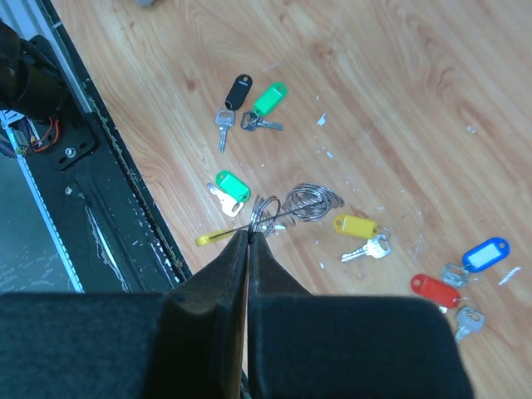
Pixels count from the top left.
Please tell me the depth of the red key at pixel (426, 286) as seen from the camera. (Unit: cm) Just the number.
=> 33.3
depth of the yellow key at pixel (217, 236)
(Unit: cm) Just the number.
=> 38.5
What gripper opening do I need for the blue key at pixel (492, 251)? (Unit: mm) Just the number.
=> 23
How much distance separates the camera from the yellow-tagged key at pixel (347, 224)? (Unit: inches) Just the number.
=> 14.0
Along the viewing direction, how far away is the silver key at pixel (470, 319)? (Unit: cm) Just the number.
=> 32.3
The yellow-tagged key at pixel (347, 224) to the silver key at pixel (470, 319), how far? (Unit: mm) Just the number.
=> 152
